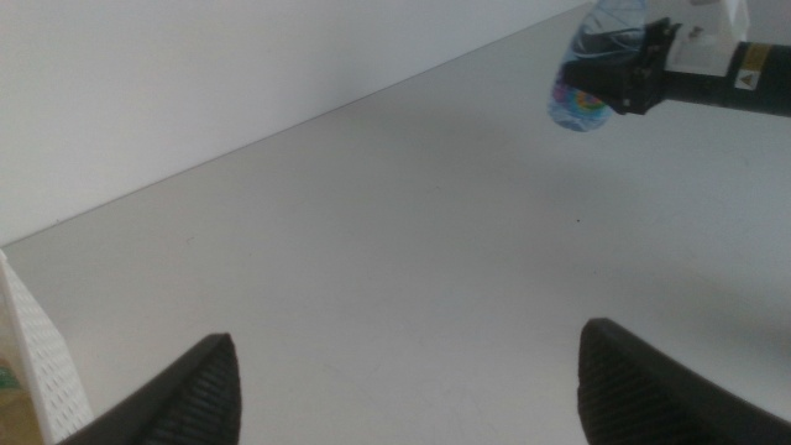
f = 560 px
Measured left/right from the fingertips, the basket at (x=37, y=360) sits 25.0 centimetres left.
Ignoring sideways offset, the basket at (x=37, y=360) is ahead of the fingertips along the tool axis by 22.7 centimetres.
